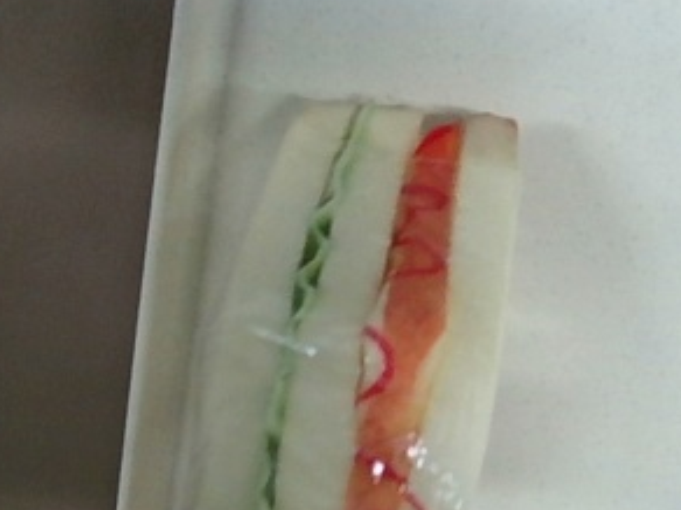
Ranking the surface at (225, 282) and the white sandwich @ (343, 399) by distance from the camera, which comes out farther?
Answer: surface at (225, 282)
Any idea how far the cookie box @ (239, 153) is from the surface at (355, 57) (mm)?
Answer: not visible
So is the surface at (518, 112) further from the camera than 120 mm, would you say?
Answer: yes
